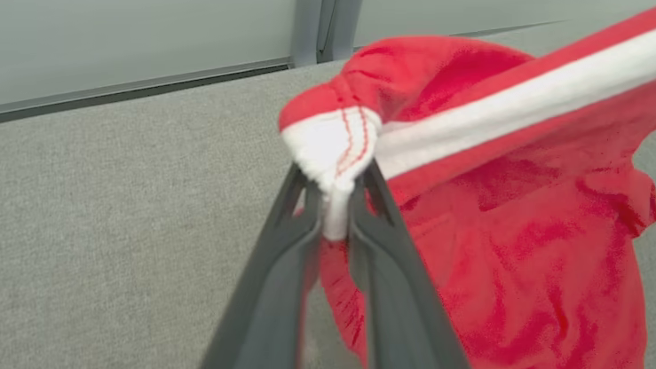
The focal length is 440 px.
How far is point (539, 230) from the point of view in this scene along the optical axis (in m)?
0.320

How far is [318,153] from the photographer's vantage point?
0.314 ft

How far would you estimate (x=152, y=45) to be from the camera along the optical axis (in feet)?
1.976

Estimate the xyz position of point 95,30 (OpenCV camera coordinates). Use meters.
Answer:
(-0.309, -0.204, 0.549)

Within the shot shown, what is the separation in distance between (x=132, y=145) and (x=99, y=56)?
36.2cm

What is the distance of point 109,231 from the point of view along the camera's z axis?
281mm

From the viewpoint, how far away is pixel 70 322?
25.5cm

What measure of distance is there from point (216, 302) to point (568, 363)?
225 mm

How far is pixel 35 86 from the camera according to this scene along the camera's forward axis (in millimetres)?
596

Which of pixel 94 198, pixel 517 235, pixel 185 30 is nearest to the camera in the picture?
pixel 94 198

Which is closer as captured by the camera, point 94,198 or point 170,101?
point 94,198

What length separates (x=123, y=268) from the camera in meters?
0.272

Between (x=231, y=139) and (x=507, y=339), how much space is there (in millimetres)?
233

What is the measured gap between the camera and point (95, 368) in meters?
0.247

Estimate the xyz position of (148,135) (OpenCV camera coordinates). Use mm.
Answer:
(-135, -37, 321)

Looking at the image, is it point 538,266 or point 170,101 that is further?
point 170,101

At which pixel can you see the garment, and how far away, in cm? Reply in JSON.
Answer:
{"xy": [553, 294], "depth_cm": 30.2}

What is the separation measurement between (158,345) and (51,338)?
61 mm
